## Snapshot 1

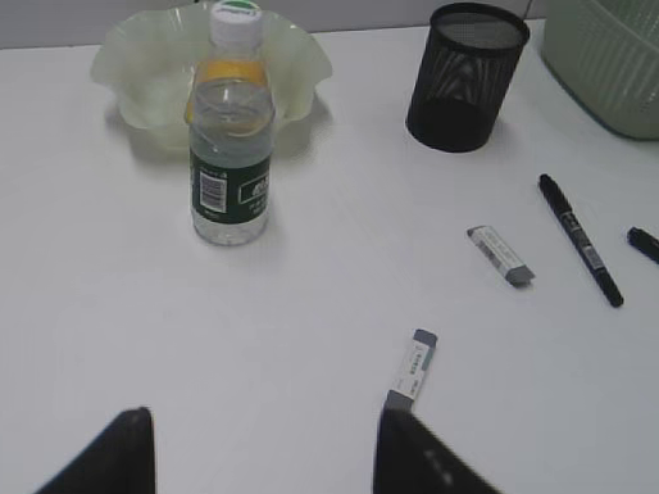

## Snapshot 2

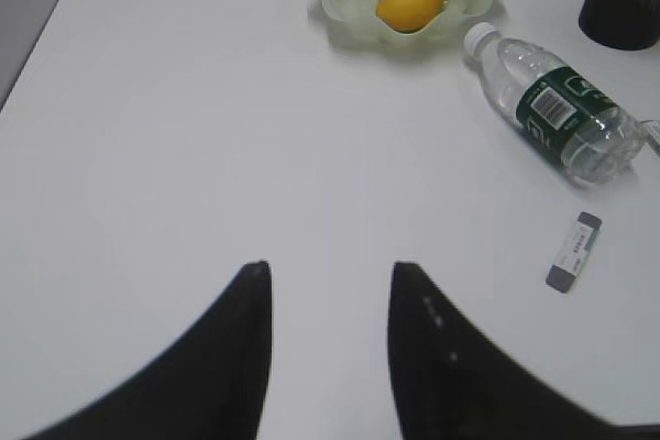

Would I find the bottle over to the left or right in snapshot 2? Right.
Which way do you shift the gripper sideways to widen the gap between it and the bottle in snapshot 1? Right.
